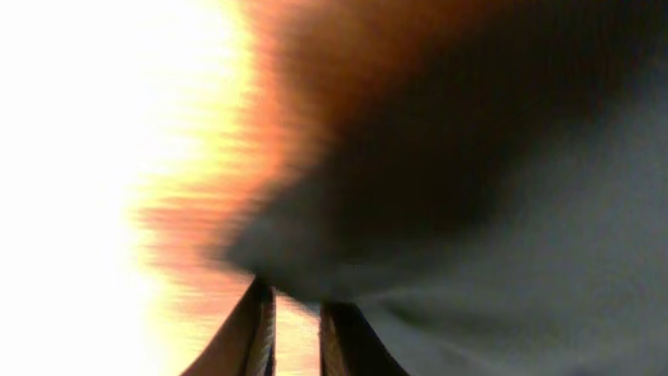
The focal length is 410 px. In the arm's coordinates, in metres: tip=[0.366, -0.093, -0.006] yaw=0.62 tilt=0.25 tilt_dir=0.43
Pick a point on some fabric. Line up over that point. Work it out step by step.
Fabric: at (518, 265)
Going straight down, the gripper lands at: (291, 278)
Offset right in the image ≈ 0.063 m
Offset up in the image ≈ -0.006 m (measured in the arm's xy plane; from this camera angle, the point appears above the landing spot)
Image right, in the arm's axes = (cos(yaw), sin(yaw)) = (cos(0.62), sin(0.62)) = (0.814, 0.581)
Image up, in the arm's axes = (-sin(yaw), cos(yaw)) = (-0.581, 0.814)
Move = offset right × image right + offset up × image up = 0.063 × (0.814, 0.581) + (-0.006) × (-0.581, 0.814) = (0.055, 0.032) m
New position = tip + move = (0.366, -0.093) + (0.055, 0.032) = (0.421, -0.061) m
Length of the move = √(0.055² + 0.032²) = 0.064 m
Lined up before the move (within 0.02 m)? 0.064 ≥ 0.02, so no
